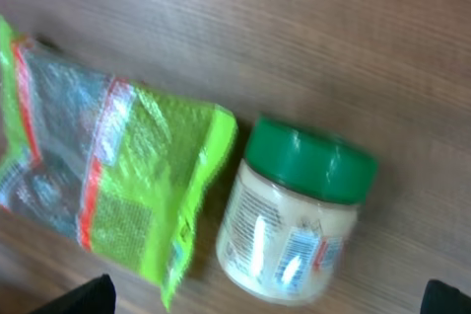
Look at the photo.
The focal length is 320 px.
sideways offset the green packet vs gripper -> 0.104 m left
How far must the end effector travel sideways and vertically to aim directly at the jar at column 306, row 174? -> 0.017 m right, 0.013 m up
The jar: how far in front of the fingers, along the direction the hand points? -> Around 0.058 m
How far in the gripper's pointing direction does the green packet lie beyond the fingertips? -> Around 0.114 m
